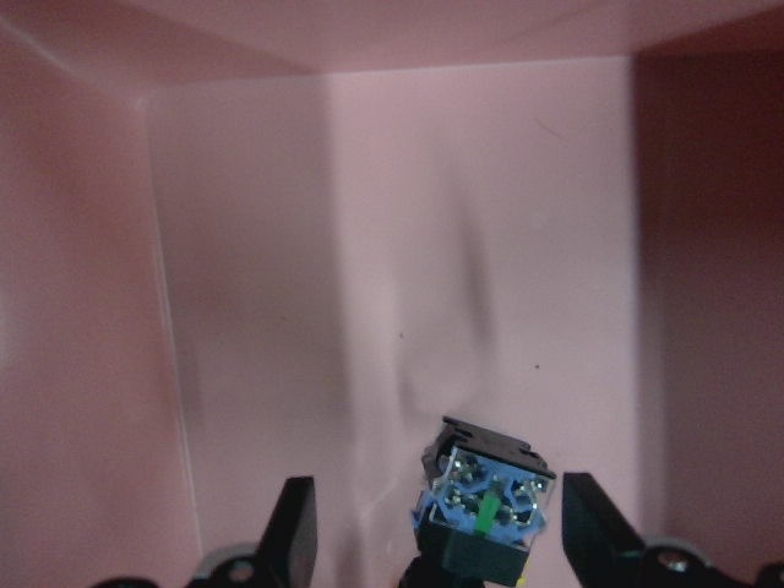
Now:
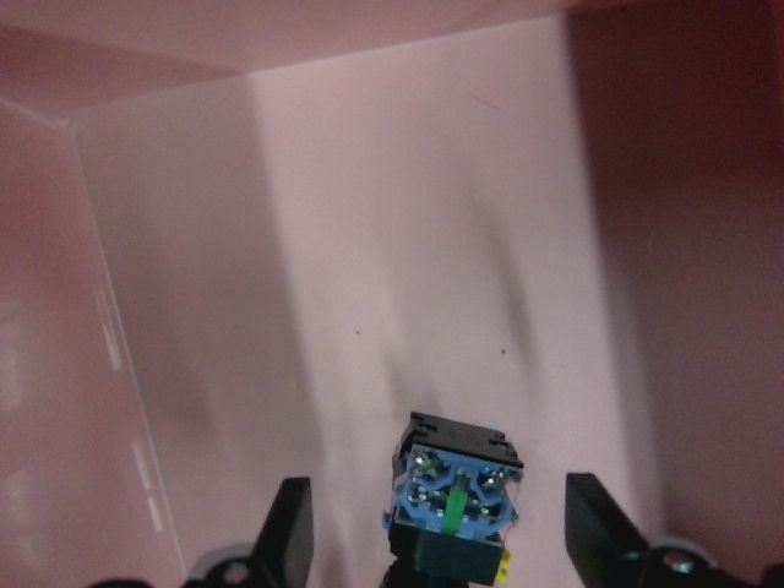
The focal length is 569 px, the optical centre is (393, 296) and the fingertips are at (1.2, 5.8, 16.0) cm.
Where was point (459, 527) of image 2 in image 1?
[489, 530]
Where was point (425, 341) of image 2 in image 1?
[465, 350]
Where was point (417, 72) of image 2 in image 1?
[488, 93]
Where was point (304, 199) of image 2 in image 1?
[364, 202]
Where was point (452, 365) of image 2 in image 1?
[487, 375]
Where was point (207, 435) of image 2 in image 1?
[242, 421]
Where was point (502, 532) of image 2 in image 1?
[529, 537]
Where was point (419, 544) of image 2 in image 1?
[450, 544]
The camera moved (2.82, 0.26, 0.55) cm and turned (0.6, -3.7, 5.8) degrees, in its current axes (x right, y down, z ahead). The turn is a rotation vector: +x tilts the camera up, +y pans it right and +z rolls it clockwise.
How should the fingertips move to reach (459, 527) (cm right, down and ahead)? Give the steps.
Match in image 1: (489, 530)
Lens distortion: small
Without the rotation = (489, 530) rotated by (-0.6, 3.7, -5.8) degrees = (552, 527)
Shift in x = 552 - 459 = 93 px
Pixels from centre = 552 - 393 = 159 px
Depth = (focal length * move right - pixels from centre * move ahead) / shift = (569 * 2.82 - 159 * 0.55) / 93 = (1604.58 - 87.45) / 93 = 1517.13 / 93 = 16.3 cm
Right of the camera = (x - centre x) * depth / focal length = (459 - 393) * 16.3 / 569 = 1.9 cm
Down from the camera = (y - centre y) * depth / focal length = (527 - 296) * 16.3 / 569 = 6.6 cm
Offset = (right, down, depth) - fingertips = (1.9, 6.6, 16.3) - (1.2, 5.8, 16.0) = (0.7, 0.8, 0.3) cm
Between the fingers? yes
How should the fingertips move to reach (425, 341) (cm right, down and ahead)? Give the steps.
Match in image 1: (465, 350)
Lens distortion: small
Without the rotation = (465, 350) rotated by (-0.6, 3.7, -5.8) degrees = (508, 347)
Shift in x = 508 - 425 = 83 px
Pixels from centre = 508 - 393 = 115 px
Depth = (focal length * move right - pixels from centre * move ahead) / shift = (569 * 2.82 - 115 * 0.55) / 83 = (1604.58 - 63.25) / 83 = 1541.33 / 83 = 18.6 cm
Right of the camera = (x - centre x) * depth / focal length = (425 - 393) * 18.6 / 569 = 1.0 cm
Down from the camera = (y - centre y) * depth / focal length = (341 - 296) * 18.6 / 569 = 1.5 cm
Offset = (right, down, depth) - fingertips = (1.0, 1.5, 18.6) - (1.2, 5.8, 16.0) = (-0.2, -4.3, 2.6) cm
Between the fingers? no
